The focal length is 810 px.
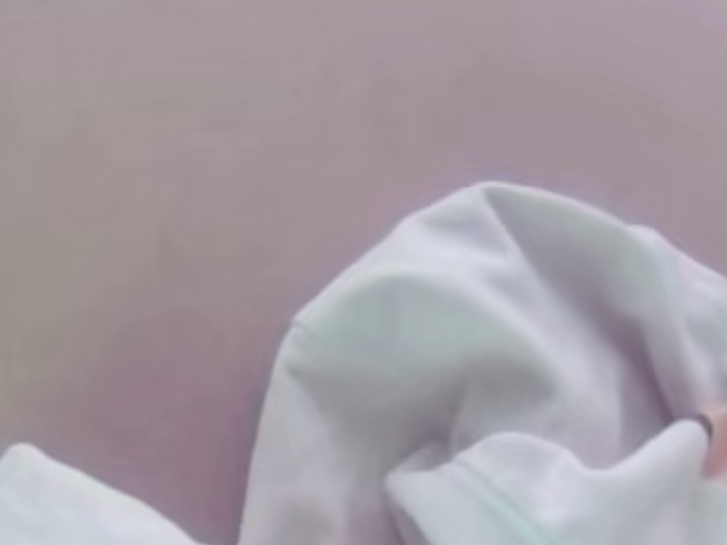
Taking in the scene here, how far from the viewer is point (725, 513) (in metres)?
0.171

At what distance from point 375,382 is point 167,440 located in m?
0.048

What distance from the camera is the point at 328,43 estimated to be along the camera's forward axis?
0.229 metres

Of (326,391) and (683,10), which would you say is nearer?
(326,391)

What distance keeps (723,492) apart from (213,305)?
0.426ft

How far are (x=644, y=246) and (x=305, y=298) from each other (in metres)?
0.085

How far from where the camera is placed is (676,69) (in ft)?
0.879

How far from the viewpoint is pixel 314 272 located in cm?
19.7

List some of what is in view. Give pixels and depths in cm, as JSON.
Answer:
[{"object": "t-shirt", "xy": [510, 323], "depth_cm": 17.0}]

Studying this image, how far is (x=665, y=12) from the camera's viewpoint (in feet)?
0.918

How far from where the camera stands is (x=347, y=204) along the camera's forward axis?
0.208 m

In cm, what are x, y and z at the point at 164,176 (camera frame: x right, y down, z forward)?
(-4.9, -2.5, 19.8)

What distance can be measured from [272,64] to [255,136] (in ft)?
0.084

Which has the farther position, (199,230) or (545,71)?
(545,71)

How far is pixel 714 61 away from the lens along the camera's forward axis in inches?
10.89

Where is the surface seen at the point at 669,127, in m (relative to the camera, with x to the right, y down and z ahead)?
(0.104, -0.050, 0.254)

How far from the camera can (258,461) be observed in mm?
159

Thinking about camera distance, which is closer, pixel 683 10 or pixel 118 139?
pixel 118 139
